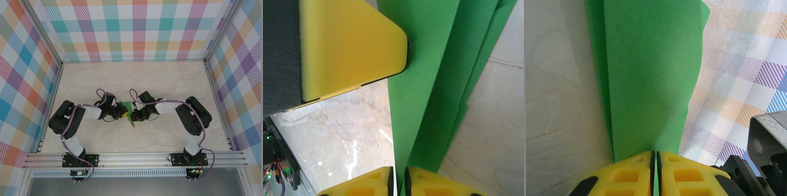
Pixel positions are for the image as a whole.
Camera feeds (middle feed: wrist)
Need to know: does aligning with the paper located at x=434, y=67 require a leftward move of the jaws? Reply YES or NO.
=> NO
